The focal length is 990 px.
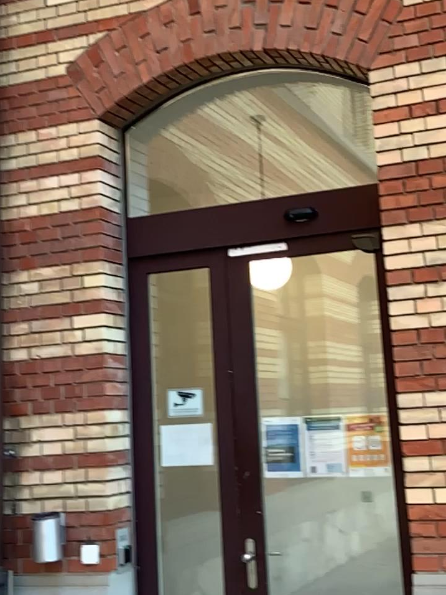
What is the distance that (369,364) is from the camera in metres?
4.97

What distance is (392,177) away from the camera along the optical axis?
184 inches

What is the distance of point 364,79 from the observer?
4784 mm

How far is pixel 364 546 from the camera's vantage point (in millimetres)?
4966

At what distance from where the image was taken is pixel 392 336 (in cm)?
460

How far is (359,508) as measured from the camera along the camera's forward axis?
4.96 m

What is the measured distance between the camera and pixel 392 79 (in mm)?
4692

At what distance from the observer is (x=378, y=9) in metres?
4.74

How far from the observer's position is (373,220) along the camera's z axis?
15.5 ft
